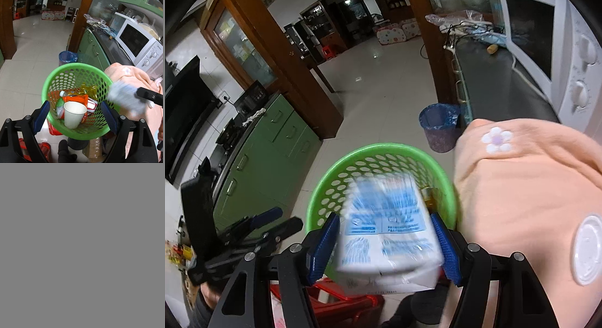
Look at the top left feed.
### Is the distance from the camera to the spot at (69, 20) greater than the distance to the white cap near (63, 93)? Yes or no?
yes

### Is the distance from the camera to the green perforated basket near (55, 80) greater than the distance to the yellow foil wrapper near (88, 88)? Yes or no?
no

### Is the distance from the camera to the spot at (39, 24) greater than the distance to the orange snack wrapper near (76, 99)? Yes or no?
yes

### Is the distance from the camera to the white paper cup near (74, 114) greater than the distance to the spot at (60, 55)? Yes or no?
no

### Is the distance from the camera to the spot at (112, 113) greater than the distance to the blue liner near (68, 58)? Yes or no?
no

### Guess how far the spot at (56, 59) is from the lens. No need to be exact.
126 centimeters

